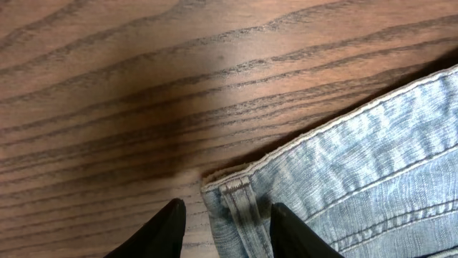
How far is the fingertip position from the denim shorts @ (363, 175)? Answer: 81 mm
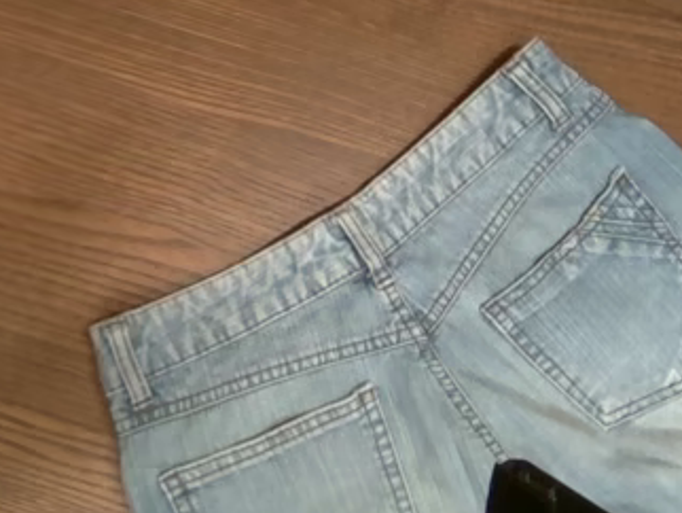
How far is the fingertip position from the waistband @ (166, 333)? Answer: 315 mm
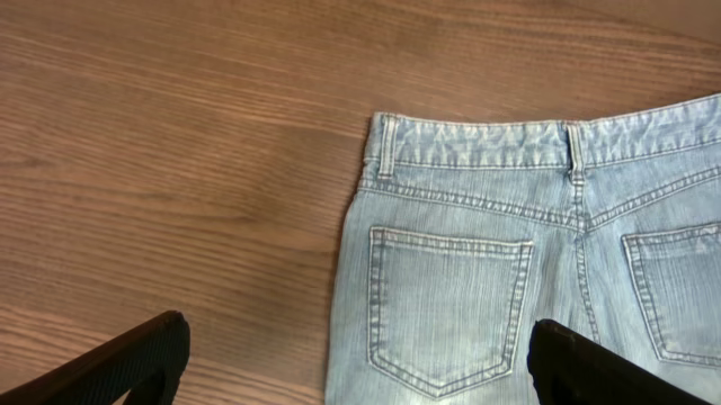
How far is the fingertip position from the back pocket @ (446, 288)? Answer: 226 mm
